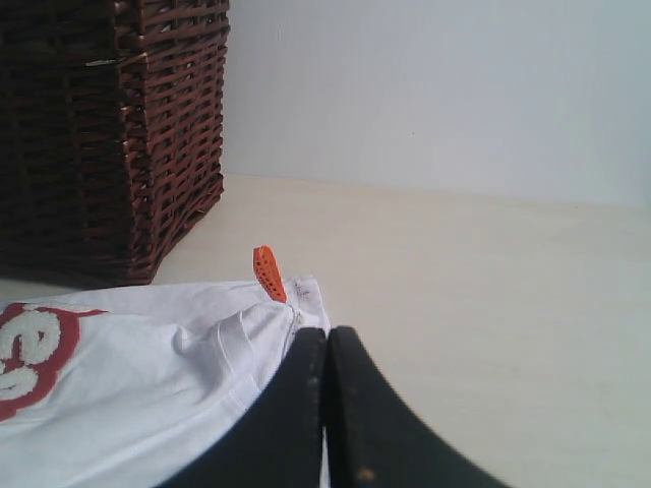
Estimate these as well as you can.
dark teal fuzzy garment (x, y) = not visible
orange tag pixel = (269, 272)
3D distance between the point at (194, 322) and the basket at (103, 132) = 0.16 m
